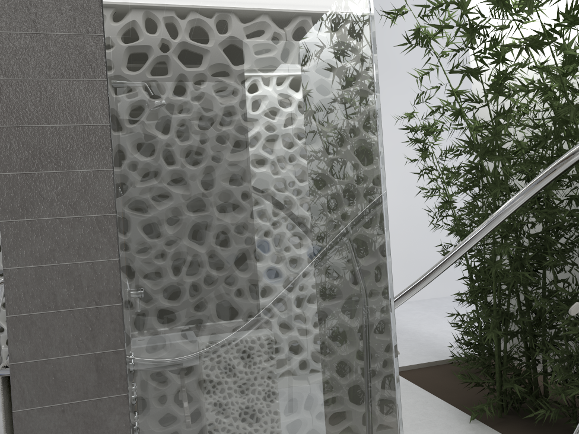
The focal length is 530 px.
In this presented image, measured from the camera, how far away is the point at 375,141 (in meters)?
1.80

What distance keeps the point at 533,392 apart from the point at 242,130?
3.91 m

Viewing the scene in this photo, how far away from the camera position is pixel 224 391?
1639mm

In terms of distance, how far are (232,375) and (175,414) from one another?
0.20 m

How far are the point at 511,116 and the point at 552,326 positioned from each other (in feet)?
6.43

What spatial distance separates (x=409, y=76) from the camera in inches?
378

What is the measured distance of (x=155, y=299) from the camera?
1.58m

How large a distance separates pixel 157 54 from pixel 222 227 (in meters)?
0.56

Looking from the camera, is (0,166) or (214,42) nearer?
(0,166)

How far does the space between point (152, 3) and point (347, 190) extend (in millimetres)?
849

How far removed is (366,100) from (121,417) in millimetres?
1265

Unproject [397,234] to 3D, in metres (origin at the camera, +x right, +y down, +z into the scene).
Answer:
(1.94, 0.32, 9.49)

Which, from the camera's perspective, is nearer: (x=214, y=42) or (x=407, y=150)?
(x=214, y=42)

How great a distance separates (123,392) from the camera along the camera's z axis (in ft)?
5.10

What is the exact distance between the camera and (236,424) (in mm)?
1647

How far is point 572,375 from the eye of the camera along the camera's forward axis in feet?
12.1

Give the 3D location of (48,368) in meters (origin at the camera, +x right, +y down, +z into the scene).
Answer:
(-0.69, 0.43, 1.50)

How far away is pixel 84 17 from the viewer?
154 centimetres

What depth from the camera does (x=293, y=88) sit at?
67.6 inches

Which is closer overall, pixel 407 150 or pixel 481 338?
pixel 481 338

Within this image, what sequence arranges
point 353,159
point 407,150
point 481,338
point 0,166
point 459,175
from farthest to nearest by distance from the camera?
point 407,150 → point 459,175 → point 481,338 → point 353,159 → point 0,166

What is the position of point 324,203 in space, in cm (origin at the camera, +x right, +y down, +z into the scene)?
(11, -5, 174)

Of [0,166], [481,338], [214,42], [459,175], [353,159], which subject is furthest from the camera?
[459,175]
